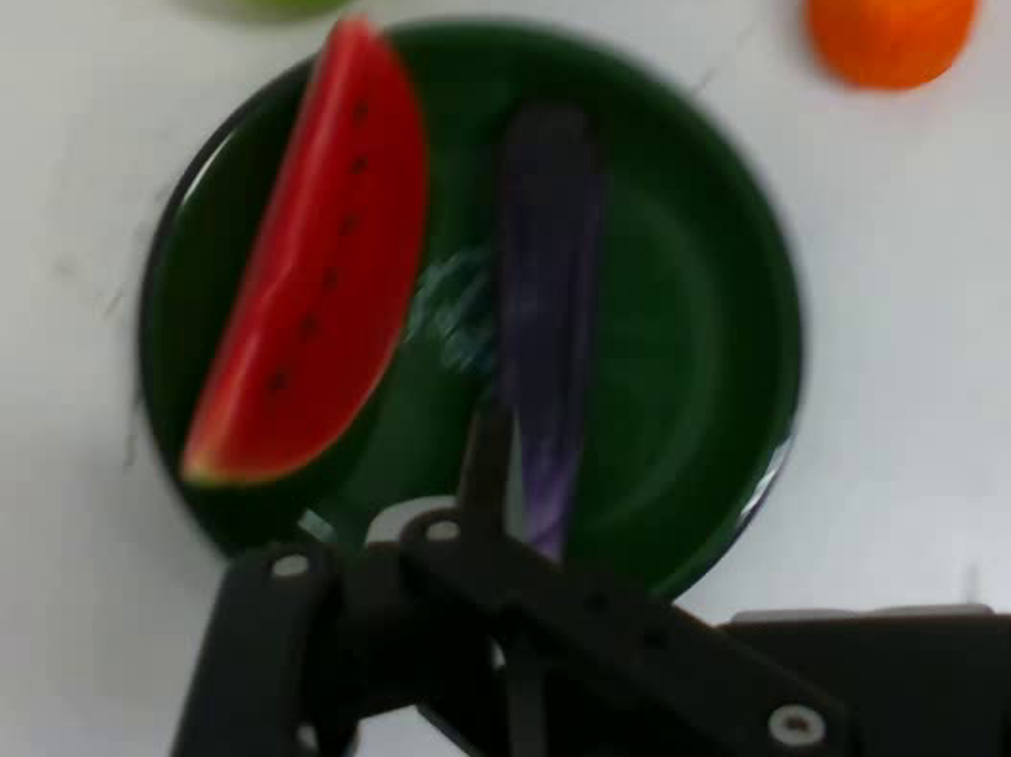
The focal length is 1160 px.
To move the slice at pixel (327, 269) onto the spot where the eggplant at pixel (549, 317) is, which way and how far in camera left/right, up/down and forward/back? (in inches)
right: 2.6; down: 0.6; forward: 1.4
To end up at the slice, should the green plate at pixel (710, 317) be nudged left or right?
left
